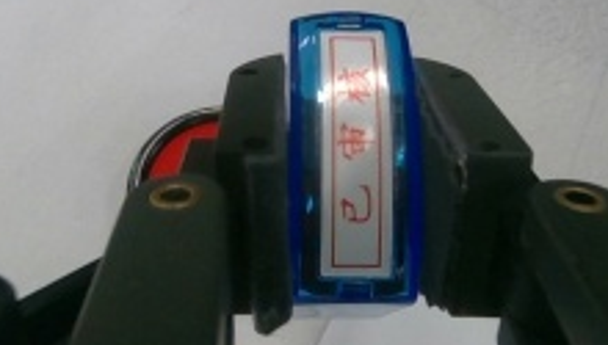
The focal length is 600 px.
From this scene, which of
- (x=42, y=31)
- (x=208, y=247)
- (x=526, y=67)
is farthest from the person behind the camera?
(x=526, y=67)

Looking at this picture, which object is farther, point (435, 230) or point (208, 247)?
point (435, 230)

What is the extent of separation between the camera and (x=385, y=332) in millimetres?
212

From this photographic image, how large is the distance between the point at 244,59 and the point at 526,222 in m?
0.19

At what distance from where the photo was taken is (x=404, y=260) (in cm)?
10.2

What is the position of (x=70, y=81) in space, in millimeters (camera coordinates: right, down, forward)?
(-94, -37, 241)

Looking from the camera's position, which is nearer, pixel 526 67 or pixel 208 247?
pixel 208 247

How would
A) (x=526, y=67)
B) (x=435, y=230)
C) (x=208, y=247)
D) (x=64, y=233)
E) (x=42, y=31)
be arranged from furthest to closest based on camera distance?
(x=526, y=67)
(x=42, y=31)
(x=64, y=233)
(x=435, y=230)
(x=208, y=247)

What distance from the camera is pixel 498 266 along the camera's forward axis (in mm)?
92

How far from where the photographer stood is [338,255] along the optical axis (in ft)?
0.34

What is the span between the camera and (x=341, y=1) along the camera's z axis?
277mm

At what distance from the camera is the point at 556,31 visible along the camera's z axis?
0.938 ft

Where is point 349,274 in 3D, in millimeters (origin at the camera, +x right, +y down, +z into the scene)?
(8, 17, 102)

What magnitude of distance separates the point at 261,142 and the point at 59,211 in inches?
5.98

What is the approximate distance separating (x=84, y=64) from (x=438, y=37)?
0.16 meters

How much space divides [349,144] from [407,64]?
0.063ft

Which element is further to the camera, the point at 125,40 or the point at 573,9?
the point at 573,9

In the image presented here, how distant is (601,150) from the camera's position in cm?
25.8

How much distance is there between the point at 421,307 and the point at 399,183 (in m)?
0.13

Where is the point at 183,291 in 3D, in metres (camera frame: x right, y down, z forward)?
(-0.013, 0.013, 0.064)

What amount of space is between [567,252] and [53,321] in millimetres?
62

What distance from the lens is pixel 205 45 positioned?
256 mm

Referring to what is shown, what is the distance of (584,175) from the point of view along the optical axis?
0.25 meters
